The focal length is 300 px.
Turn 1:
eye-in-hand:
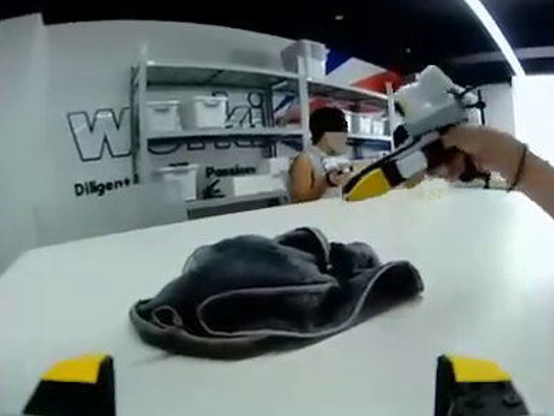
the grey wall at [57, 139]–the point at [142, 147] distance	0.8 m
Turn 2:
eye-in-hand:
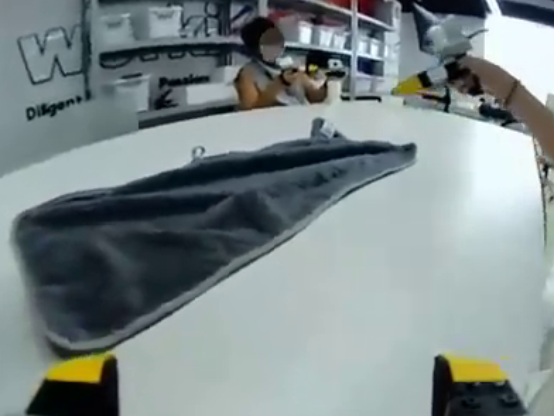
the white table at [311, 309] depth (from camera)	0.2 m
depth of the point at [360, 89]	4.2 m
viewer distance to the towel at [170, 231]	0.3 m
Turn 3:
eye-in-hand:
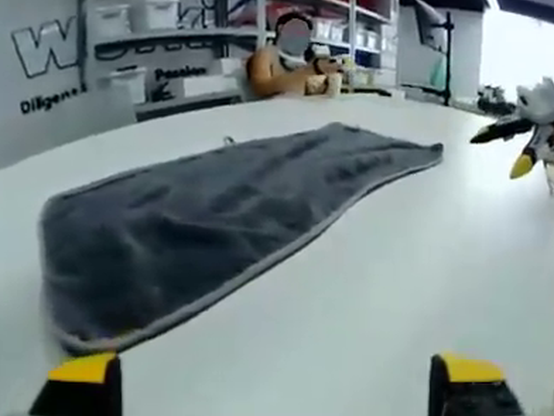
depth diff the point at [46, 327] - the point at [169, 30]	-1.8 m
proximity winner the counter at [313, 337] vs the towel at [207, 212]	the counter
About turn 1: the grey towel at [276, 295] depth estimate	0.3 m
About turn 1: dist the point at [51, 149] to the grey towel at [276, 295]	2.5 m
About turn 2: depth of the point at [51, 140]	1.8 m
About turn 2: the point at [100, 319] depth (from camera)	0.2 m
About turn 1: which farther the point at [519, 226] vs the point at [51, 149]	the point at [51, 149]
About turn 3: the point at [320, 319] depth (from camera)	0.2 m
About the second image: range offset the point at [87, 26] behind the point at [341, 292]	1.5 m
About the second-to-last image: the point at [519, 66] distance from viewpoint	3.7 m
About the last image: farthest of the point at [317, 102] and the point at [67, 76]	the point at [67, 76]
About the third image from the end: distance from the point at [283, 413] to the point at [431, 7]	4.8 m
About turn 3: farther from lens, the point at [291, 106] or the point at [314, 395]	the point at [291, 106]
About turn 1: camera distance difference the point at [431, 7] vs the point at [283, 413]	2.9 m
